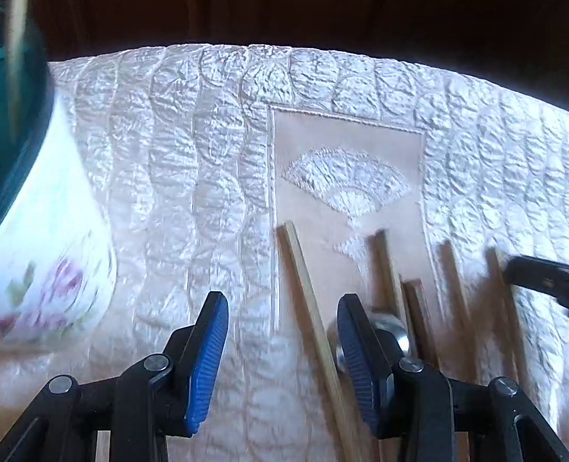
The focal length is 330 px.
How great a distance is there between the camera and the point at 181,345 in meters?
0.09

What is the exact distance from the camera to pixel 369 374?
0.08m

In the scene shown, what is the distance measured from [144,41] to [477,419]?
80.4 centimetres

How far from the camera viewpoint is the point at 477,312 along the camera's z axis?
6.95 inches

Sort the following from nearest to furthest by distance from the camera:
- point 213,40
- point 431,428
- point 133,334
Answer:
1. point 431,428
2. point 133,334
3. point 213,40

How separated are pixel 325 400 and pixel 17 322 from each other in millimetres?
139

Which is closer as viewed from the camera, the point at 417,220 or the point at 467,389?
the point at 467,389

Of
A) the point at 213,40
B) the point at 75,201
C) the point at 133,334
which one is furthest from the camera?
the point at 213,40

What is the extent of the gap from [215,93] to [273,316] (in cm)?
13.1

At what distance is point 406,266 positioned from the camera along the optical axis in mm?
185

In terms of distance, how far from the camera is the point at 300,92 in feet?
0.61

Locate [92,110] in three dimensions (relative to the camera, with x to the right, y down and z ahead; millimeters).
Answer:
(-121, -76, 172)

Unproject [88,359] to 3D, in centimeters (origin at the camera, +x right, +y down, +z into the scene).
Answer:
(-10.4, 6.9, 14.3)

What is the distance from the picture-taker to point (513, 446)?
4.6 cm

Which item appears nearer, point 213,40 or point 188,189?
point 188,189

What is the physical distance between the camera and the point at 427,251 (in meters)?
0.19

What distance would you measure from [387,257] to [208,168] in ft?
0.39

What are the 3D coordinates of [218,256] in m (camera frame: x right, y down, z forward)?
(-0.036, 0.014, 0.176)

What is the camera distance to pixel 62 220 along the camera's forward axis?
0.09 meters

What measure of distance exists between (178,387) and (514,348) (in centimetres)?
20.4

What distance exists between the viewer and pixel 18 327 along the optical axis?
85mm

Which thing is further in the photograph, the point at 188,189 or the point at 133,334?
the point at 188,189

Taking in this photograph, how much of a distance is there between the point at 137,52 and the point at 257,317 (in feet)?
0.59
